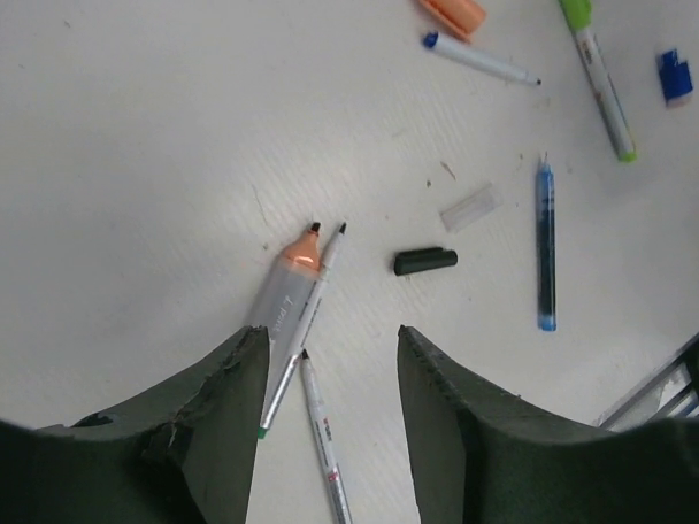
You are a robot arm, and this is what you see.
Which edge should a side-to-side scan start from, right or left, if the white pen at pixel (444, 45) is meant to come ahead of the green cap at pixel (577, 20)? left
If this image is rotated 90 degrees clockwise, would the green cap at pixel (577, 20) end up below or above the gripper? below
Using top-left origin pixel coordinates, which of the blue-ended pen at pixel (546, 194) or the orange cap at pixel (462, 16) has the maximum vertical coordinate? the blue-ended pen
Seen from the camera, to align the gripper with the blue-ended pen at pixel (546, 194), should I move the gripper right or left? right
